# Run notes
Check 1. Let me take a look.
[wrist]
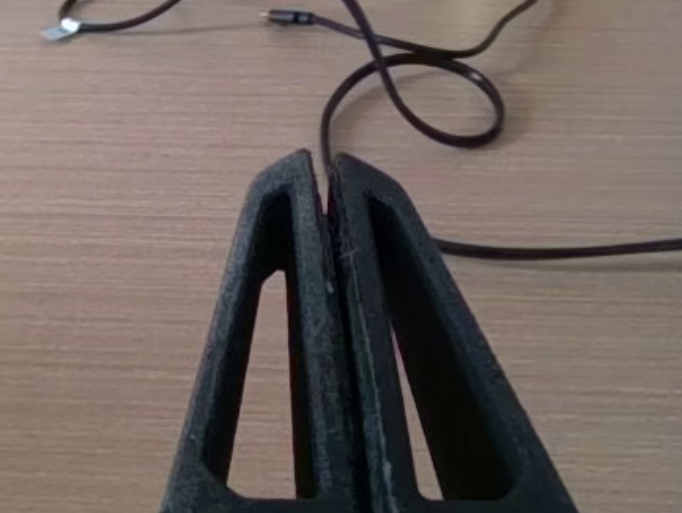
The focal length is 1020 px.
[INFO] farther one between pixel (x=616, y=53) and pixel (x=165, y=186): pixel (x=616, y=53)
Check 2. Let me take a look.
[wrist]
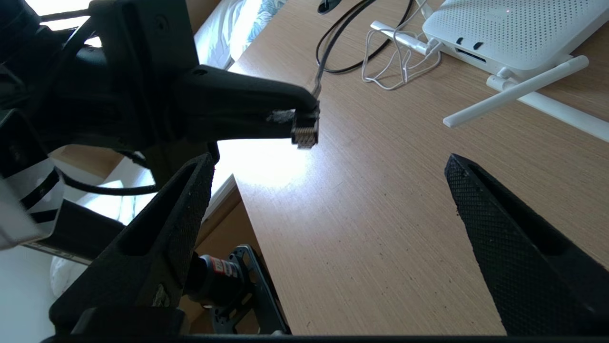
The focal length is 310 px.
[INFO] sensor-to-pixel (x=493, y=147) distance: 34.0 centimetres
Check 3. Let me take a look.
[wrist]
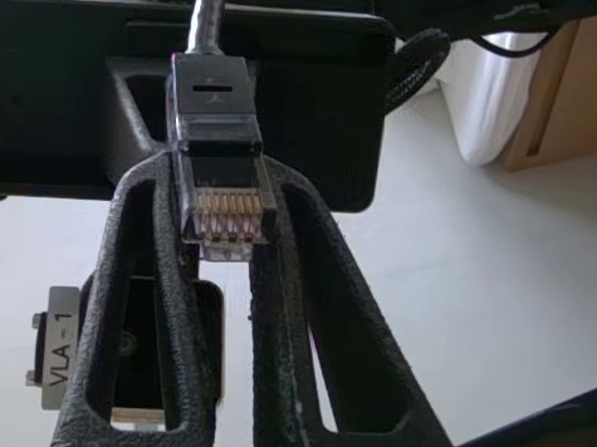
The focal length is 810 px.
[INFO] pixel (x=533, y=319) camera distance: 163.7 centimetres
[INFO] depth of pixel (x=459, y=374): 158.2 centimetres
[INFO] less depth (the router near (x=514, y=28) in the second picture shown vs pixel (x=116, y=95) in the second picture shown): pixel (x=116, y=95) in the second picture shown
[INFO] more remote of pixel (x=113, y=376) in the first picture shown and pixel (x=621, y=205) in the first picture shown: pixel (x=621, y=205) in the first picture shown
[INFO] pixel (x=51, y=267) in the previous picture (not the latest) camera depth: 156.3 centimetres
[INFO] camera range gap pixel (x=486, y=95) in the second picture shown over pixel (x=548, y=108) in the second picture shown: 7.3 centimetres
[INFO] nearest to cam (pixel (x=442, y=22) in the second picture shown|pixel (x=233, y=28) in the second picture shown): pixel (x=442, y=22) in the second picture shown
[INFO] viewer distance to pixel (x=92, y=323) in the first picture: 31.2 centimetres
